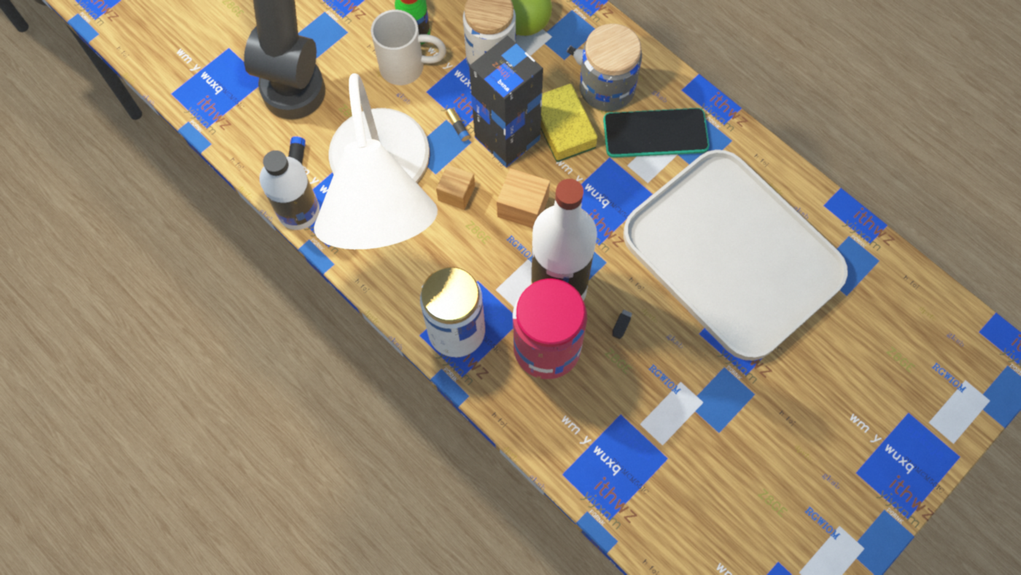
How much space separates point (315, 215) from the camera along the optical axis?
142.3 centimetres

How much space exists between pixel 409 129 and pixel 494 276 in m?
0.249

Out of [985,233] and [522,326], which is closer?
[522,326]

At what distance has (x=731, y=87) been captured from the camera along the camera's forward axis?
2.369 metres

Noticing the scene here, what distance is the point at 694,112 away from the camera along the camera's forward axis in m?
1.479

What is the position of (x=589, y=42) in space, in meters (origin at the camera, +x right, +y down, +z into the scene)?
(0.108, -0.333, 1.403)

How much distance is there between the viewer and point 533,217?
1392 millimetres

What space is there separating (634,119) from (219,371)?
110.7cm

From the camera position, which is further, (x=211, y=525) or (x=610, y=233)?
(x=211, y=525)

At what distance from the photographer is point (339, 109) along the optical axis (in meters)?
1.493

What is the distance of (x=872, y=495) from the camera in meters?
1.296

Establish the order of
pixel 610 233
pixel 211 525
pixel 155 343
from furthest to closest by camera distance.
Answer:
pixel 155 343 → pixel 211 525 → pixel 610 233

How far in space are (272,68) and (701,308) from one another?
662mm

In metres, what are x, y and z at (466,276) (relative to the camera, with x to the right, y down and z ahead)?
(-0.053, -0.013, 1.245)

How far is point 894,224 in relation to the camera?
2248mm

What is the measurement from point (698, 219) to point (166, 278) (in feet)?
4.178

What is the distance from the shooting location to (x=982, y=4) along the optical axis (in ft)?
8.021
